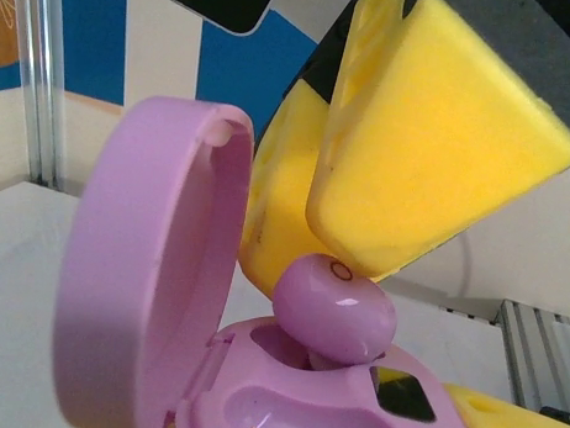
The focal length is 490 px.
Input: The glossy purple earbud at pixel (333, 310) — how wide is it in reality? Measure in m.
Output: about 0.014 m
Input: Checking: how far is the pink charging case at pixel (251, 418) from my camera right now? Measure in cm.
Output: about 6.0 cm
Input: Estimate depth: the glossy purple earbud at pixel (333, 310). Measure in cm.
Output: about 7.1 cm
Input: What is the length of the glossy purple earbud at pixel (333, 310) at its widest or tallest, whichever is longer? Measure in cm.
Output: about 2.0 cm
